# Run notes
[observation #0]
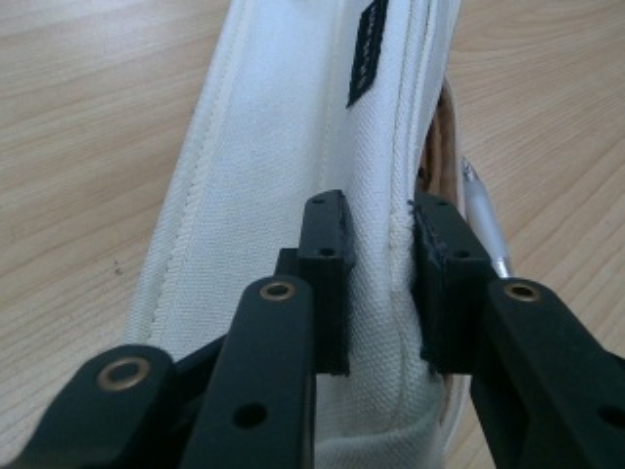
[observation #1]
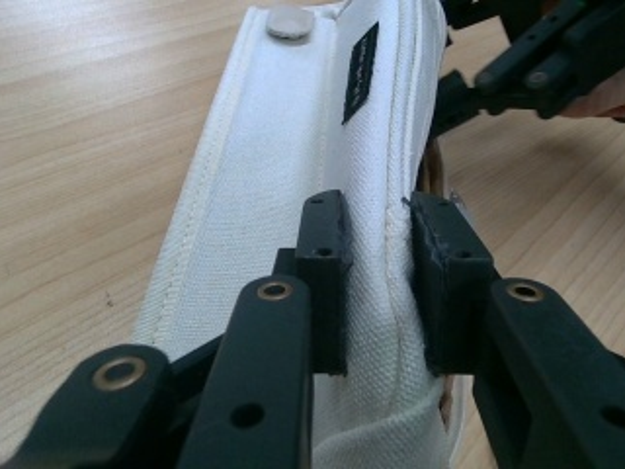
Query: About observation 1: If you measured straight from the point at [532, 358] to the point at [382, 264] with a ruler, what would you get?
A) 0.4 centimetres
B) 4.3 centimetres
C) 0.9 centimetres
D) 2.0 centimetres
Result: B
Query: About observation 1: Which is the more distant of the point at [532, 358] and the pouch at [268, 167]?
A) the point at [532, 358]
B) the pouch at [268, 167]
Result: B
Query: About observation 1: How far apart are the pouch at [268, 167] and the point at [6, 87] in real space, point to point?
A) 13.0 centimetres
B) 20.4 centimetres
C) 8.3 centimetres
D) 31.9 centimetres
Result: A
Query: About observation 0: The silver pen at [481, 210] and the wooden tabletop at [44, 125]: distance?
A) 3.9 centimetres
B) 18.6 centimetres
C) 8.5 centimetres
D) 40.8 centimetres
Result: B
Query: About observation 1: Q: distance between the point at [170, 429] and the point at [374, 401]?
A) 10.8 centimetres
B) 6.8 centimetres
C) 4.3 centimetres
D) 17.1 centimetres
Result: C
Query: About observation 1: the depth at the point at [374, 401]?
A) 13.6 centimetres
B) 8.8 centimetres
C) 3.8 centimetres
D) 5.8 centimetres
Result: B
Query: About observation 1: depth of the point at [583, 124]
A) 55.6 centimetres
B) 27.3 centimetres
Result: B
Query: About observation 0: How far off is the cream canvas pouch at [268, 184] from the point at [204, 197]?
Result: 2.6 centimetres
